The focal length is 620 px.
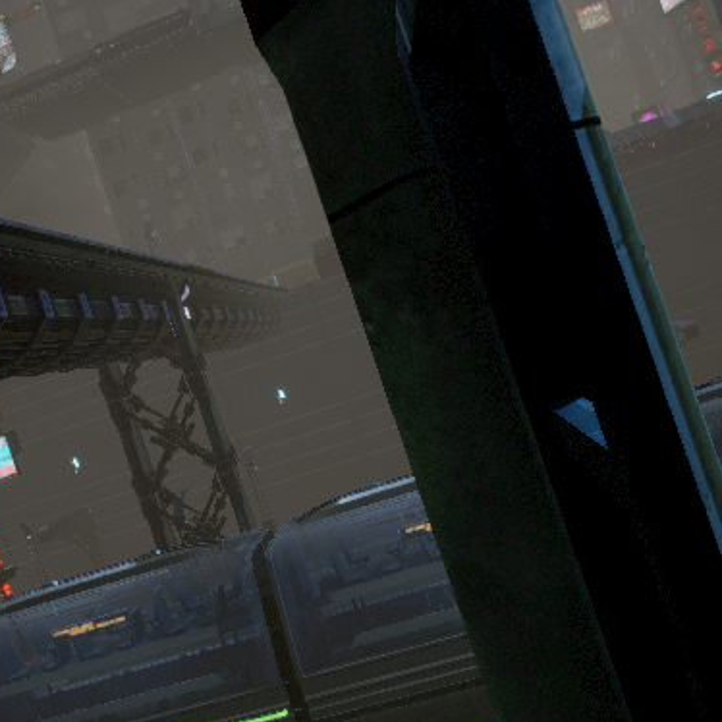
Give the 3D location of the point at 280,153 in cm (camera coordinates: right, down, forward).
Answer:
(-531, -1376, 4012)

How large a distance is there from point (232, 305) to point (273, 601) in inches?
495

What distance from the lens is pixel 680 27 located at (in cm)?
5112

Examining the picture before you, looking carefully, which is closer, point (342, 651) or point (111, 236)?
point (342, 651)

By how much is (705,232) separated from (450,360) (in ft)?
104

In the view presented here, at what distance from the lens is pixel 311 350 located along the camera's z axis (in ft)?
101

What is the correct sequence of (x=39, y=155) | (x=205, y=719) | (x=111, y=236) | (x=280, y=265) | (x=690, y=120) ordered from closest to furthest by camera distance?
(x=205, y=719) → (x=690, y=120) → (x=280, y=265) → (x=39, y=155) → (x=111, y=236)

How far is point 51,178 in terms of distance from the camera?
50.5 meters

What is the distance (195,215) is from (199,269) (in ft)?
85.5

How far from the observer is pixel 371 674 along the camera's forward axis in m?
13.0

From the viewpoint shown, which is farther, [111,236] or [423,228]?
[111,236]

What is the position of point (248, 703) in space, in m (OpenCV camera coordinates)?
(-2.41, 7.23, 13.36)

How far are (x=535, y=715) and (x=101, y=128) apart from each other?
46.9 m

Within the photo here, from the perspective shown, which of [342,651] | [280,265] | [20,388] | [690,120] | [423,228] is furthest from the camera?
[280,265]

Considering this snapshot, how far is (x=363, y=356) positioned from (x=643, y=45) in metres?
54.5

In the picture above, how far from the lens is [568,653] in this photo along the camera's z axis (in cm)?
153

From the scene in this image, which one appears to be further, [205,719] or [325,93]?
[205,719]

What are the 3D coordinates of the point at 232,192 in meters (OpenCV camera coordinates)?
(-8.60, -11.37, 40.69)

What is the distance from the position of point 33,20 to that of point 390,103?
7017 cm

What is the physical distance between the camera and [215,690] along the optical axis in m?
15.6

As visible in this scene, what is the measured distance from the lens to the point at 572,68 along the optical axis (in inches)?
61.6

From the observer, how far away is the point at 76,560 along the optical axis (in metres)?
32.8

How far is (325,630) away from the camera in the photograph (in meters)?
15.9
